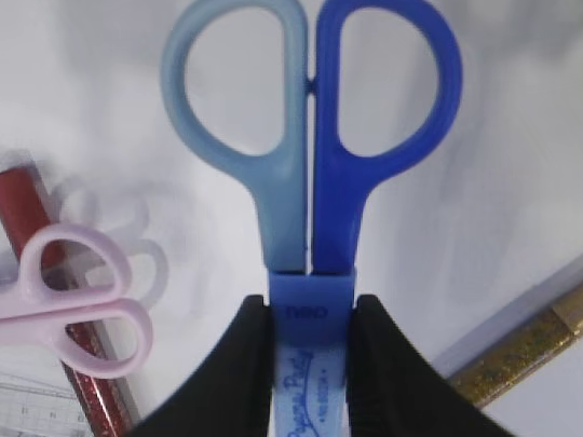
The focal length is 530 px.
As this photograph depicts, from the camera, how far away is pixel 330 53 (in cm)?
9.1

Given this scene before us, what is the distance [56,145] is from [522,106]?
5.97 inches

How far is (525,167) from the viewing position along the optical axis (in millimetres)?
176

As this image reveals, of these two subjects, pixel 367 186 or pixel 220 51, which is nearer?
pixel 367 186

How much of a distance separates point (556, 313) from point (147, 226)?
5.81 inches

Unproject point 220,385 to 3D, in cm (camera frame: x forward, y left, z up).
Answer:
(8.2, 1.1, -2.5)

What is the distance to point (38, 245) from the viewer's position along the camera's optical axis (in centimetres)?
16.7

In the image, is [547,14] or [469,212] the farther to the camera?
[469,212]

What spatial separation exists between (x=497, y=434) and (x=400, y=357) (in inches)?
0.92

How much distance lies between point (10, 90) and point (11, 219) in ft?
0.13

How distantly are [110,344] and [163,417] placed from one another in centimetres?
13.8

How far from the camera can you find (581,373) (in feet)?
0.67

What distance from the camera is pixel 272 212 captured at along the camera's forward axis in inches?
4.03

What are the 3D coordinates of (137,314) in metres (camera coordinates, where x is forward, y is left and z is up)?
(0.173, 0.049, -0.030)

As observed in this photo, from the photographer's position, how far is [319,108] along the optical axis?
0.309 ft

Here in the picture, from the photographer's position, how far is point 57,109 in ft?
0.56

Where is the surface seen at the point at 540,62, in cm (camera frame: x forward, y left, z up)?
(16.4, -7.8, 4.9)

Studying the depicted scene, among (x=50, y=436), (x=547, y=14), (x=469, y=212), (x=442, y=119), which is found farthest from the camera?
(x=50, y=436)

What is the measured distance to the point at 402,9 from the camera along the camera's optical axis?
87 mm

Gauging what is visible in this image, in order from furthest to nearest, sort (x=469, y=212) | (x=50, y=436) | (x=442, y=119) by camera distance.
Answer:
(x=50, y=436)
(x=469, y=212)
(x=442, y=119)

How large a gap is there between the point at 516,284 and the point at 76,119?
0.16 metres

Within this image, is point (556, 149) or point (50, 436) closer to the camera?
point (556, 149)

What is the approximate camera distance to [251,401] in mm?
80
